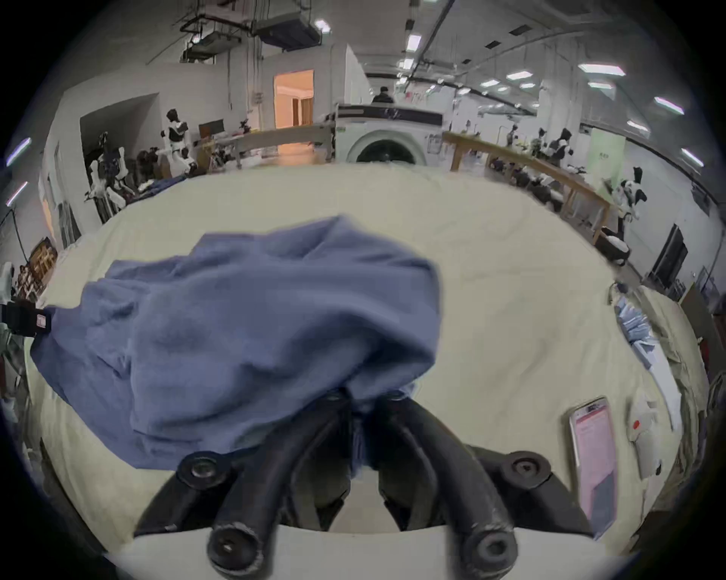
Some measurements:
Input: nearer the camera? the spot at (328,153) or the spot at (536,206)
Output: the spot at (536,206)
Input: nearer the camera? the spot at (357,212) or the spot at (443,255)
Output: the spot at (443,255)
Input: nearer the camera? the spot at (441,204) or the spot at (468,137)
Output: the spot at (441,204)
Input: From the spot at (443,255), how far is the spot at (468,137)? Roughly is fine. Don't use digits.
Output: one thousand one hundred millimetres
